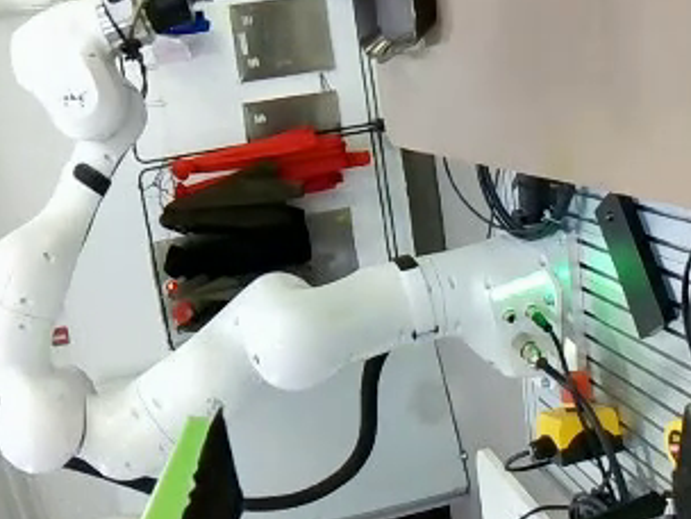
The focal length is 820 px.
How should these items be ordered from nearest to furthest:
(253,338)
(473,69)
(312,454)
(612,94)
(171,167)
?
(612,94)
(473,69)
(253,338)
(171,167)
(312,454)

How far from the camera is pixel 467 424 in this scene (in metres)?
4.710

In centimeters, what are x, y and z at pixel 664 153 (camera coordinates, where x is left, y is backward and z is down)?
(-19.0, -46.3, -6.2)

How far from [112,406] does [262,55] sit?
3.612 meters

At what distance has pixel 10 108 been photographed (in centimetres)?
413.6

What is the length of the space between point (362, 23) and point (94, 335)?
146.49 inches

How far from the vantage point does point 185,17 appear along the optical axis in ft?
3.113

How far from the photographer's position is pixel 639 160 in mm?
496

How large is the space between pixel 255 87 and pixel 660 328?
381.1 cm

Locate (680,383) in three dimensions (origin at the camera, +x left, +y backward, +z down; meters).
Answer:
(-0.328, -0.762, 0.127)

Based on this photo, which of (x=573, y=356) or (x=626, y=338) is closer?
(x=626, y=338)

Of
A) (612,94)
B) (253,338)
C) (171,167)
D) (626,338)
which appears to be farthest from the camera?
(171,167)

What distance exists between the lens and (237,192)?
169.76 inches

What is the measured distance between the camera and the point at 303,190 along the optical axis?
4.438 metres

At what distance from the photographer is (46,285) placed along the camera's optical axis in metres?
0.919

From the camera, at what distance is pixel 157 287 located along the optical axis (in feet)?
14.725

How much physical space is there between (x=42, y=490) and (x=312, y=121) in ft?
8.652

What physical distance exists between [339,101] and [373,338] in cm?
357.3

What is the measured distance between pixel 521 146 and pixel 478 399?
151.74 inches

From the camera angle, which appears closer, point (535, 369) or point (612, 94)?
point (612, 94)

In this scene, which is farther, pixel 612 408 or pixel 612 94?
pixel 612 408

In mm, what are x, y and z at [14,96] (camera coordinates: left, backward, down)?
(1791, -4133, -837)

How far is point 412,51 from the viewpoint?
964 mm
